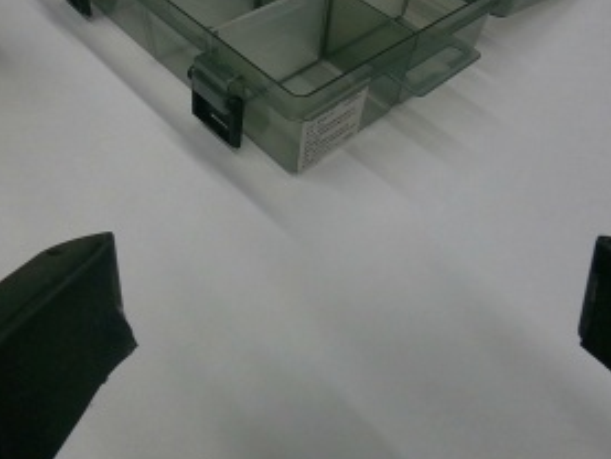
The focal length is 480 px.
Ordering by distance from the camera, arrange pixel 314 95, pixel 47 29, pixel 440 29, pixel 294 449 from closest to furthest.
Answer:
1. pixel 294 449
2. pixel 314 95
3. pixel 440 29
4. pixel 47 29

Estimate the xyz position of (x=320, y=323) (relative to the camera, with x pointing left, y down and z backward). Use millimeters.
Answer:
(-5, 31, -159)

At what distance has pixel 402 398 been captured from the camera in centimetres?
14.8

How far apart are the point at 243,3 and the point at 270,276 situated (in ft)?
0.493

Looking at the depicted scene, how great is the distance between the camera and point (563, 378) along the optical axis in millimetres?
155

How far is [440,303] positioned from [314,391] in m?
0.054

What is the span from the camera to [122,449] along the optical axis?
134mm

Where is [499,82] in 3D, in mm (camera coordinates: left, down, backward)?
(-97, -74, -238)

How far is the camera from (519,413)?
14.8cm

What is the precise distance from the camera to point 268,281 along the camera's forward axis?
0.546ft

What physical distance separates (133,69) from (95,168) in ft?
0.201

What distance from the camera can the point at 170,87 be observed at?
0.713 ft

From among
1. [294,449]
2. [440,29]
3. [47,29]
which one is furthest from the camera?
[47,29]

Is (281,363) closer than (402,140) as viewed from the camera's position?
Yes

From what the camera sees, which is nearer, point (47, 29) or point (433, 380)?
point (433, 380)

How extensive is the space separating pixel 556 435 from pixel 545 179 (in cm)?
10.6

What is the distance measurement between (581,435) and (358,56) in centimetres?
16.8

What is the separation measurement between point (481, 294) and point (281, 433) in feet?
0.276

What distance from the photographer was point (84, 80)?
21.5 centimetres

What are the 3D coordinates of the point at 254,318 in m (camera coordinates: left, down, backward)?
(0.017, 0.029, -0.158)

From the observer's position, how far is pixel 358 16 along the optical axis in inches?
7.89

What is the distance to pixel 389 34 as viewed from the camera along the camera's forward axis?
193mm

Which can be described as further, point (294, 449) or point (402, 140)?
point (402, 140)
